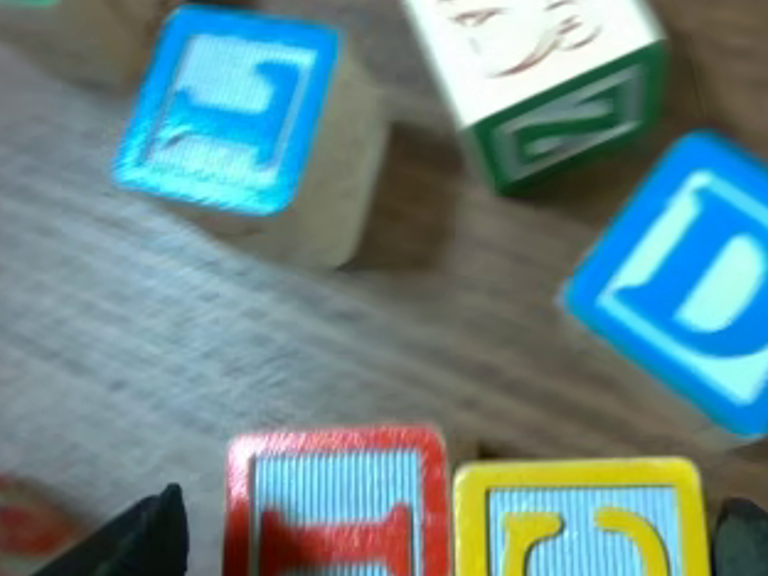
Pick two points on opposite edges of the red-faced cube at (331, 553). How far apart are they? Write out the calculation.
Actual size ≈ 2.8 cm
Edge pixels: (225, 553), (449, 553)
Apparent size = 449 - 225 = 224 px
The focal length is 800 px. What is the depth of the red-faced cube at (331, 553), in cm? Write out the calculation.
Distance = focal length · actual size / apparent size = 800 · 2.8 / 224 = 10.0 cm
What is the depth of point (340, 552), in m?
0.094
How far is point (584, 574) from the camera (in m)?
0.086
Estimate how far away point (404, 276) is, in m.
0.139
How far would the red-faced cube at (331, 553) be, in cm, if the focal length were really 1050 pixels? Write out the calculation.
Distance = focal length · actual size / apparent size = 1050 · 2.8 / 224 = 13.1 cm
